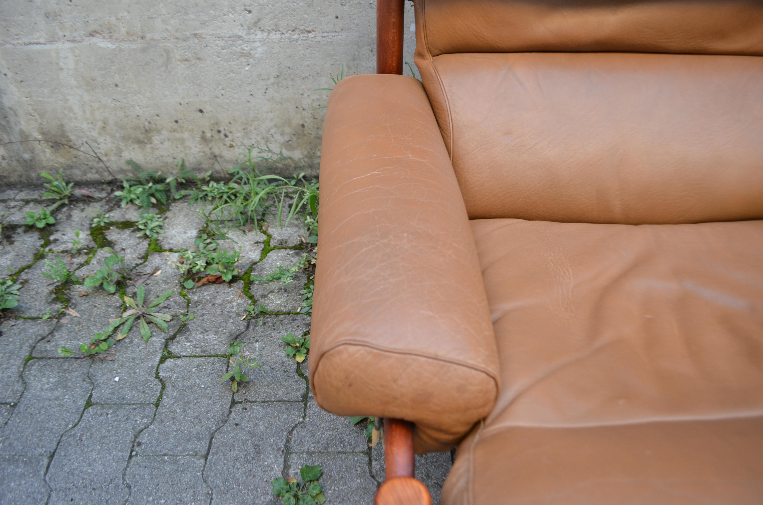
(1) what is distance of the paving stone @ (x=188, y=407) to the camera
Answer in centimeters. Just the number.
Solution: 84.9
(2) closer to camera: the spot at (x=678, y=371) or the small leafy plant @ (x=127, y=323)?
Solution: spot at (x=678, y=371)
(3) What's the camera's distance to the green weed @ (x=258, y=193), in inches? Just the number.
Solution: 47.3
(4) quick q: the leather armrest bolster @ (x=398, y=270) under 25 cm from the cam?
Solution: Nope
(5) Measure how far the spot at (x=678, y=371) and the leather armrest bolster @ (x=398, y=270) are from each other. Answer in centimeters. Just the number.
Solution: 31.9
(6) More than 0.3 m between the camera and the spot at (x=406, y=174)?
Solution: Yep
